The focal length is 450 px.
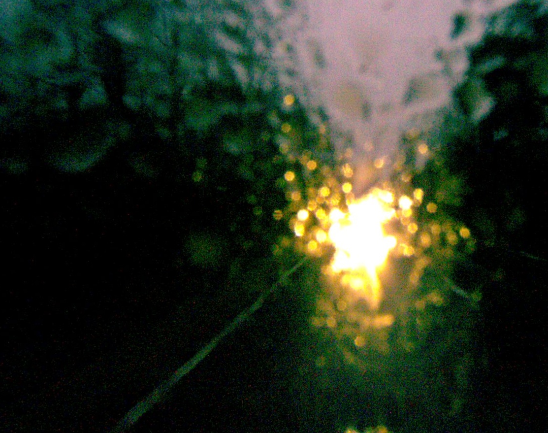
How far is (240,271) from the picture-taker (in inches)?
507

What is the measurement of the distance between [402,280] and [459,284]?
3.92 feet

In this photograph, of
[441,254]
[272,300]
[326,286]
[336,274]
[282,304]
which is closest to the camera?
[282,304]

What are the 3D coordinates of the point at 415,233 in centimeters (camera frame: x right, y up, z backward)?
(774, -93, -2387)

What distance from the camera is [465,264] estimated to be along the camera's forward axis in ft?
37.6

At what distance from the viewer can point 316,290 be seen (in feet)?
28.7

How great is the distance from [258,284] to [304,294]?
1.81 metres

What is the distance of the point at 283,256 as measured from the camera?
16067 millimetres

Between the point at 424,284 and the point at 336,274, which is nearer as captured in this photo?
the point at 424,284

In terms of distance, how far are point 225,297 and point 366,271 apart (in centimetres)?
368

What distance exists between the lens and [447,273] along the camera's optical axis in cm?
992

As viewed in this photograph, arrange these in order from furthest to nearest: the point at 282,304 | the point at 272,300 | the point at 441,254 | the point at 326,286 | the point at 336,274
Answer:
the point at 441,254 → the point at 336,274 → the point at 326,286 → the point at 272,300 → the point at 282,304

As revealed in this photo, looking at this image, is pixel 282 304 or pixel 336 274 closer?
pixel 282 304

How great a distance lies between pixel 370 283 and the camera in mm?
9138

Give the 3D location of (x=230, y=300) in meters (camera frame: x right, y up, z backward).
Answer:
(-0.81, -1.60, -8.88)

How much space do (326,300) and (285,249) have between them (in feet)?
35.9

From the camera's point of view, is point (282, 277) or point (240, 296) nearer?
point (240, 296)

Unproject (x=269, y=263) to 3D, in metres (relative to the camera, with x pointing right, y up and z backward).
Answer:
(-0.13, -1.49, -14.58)

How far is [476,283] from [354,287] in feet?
8.20

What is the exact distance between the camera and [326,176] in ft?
253

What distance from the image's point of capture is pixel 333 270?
1127cm

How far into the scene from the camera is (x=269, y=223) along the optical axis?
40161 mm

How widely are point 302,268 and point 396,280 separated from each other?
3299 millimetres
